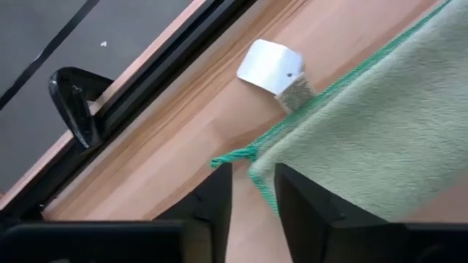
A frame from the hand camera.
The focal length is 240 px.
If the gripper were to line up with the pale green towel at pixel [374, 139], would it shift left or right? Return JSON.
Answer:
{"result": "right"}
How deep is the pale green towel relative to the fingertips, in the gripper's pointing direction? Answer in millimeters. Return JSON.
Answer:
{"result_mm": 49}
